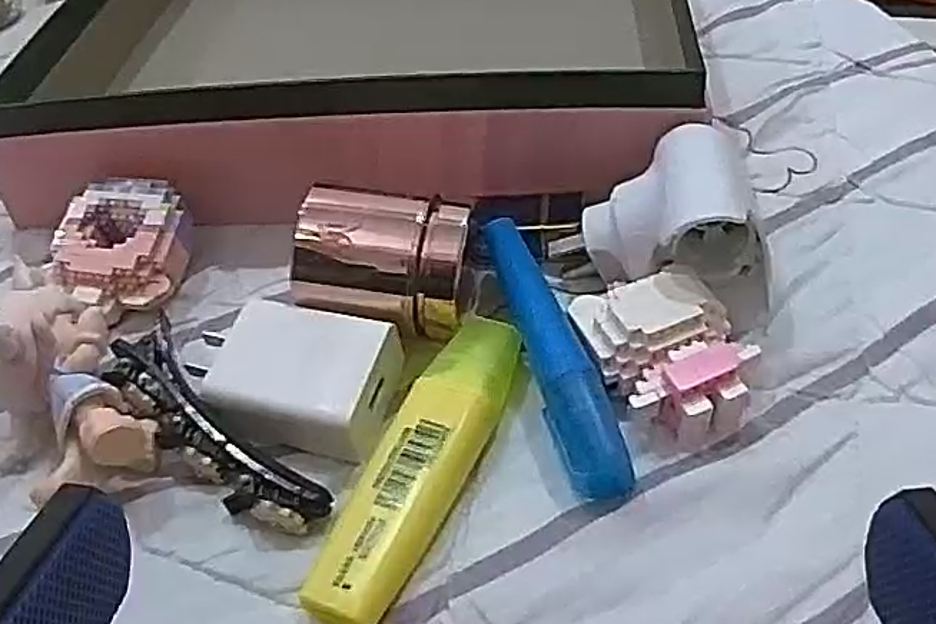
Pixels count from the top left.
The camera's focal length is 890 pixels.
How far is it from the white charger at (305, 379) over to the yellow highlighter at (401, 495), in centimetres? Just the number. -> 4.7
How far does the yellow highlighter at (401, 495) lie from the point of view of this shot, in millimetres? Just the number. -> 224
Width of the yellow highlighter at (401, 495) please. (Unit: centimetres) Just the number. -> 2.6
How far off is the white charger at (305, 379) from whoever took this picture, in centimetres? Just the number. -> 24.8
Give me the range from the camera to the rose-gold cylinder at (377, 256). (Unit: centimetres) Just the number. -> 26.1
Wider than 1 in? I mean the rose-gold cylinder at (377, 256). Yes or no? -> yes
